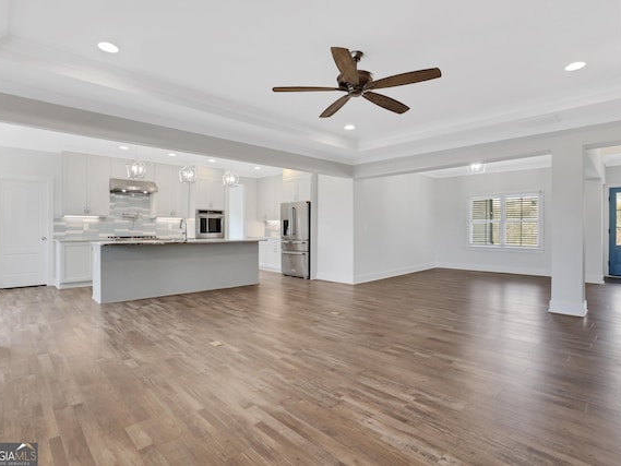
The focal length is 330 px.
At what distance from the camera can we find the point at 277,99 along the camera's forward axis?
4.10 m

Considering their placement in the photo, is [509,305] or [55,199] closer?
[509,305]

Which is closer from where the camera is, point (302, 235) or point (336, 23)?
point (336, 23)

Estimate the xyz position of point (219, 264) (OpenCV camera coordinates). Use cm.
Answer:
(-176, 62, 656)

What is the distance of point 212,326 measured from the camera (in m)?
4.07

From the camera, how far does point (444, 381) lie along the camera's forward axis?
2579 mm

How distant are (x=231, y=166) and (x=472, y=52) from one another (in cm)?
682

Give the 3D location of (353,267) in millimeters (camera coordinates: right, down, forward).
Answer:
(915, 748, 7142)

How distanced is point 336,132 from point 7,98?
4036 millimetres

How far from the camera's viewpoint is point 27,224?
22.5 feet

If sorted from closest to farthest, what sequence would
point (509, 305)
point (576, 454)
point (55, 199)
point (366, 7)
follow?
point (576, 454) < point (366, 7) < point (509, 305) < point (55, 199)

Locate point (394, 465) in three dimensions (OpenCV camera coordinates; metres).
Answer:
(0.42, 1.17, 1.67)

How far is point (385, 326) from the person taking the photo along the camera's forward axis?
4059 millimetres

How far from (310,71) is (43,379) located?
355 cm

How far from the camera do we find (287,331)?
153 inches

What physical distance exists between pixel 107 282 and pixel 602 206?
419 inches

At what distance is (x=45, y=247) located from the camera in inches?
278

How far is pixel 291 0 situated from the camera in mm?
2340

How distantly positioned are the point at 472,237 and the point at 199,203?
24.5 feet

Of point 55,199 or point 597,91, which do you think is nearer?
point 597,91

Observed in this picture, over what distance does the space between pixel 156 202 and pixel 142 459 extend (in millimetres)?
7167

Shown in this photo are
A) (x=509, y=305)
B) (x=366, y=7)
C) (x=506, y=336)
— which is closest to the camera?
(x=366, y=7)

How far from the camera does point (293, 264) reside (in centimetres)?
817
